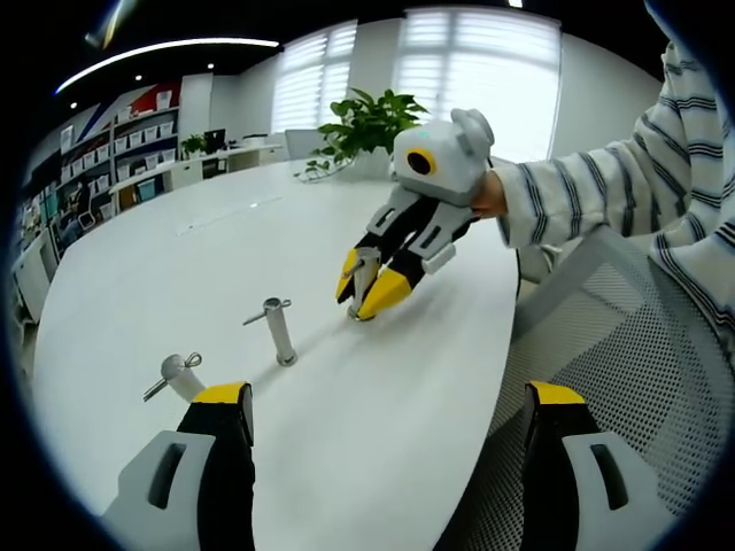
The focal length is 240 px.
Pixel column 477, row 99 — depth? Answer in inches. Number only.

68.6

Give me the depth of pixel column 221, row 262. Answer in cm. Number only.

29.7

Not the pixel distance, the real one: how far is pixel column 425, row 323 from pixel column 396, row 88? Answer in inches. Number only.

110.4

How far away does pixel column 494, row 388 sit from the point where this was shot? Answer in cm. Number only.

18.9

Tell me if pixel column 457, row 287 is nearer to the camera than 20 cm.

no

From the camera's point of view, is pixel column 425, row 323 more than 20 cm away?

yes

